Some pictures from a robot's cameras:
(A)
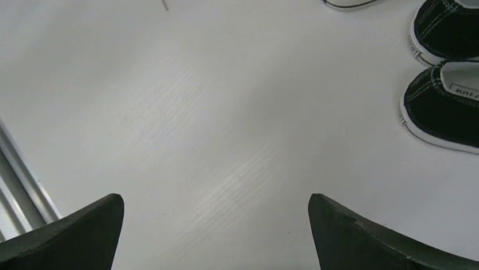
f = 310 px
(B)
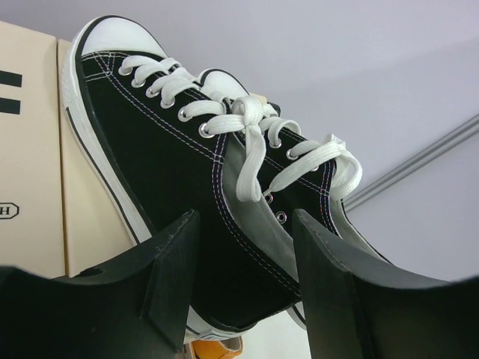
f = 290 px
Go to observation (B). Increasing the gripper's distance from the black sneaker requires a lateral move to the right.
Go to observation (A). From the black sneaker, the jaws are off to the left as seen in the photo.
